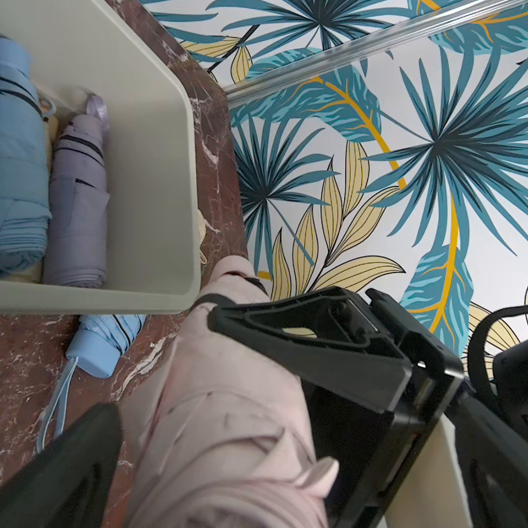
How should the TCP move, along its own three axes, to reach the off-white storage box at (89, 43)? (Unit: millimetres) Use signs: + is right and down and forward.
(-160, -78, 254)

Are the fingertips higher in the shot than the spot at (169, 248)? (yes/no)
no

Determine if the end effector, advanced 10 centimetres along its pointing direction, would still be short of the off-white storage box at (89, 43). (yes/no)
yes

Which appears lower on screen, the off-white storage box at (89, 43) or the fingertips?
the fingertips

